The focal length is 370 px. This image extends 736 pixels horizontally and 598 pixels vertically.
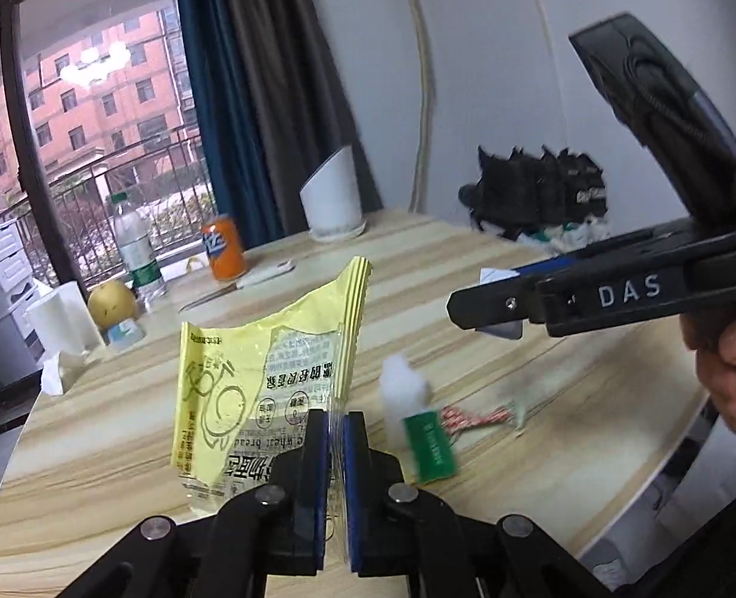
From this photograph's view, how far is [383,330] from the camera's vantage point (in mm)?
390

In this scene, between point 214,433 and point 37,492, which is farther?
point 37,492

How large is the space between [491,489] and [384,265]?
40.1cm

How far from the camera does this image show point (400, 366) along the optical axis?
11.80 inches

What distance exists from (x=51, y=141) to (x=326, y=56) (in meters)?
1.275

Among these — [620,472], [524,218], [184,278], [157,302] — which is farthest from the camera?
[524,218]

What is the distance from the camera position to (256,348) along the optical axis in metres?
0.163

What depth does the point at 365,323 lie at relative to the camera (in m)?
0.411

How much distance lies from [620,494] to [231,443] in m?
0.232

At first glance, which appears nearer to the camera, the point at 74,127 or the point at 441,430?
the point at 441,430

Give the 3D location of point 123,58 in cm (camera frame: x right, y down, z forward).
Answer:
(-103.5, -111.6, 109.8)

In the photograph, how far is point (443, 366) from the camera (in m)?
0.321

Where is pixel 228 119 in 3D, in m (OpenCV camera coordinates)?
(-0.492, -0.674, 1.168)

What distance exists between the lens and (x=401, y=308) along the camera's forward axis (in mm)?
430

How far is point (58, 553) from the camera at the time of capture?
0.155 metres

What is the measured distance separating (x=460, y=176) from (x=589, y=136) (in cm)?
76.6

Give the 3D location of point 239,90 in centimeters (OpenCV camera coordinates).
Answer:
(-42.5, -74.6, 108.5)

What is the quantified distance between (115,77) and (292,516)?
6.027 ft

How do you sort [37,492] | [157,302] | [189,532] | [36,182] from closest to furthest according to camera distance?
[189,532]
[37,492]
[157,302]
[36,182]

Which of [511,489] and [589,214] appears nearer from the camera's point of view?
[511,489]

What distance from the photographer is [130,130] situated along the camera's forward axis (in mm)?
1275

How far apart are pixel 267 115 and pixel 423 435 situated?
4.098 feet

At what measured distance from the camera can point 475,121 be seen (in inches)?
55.22
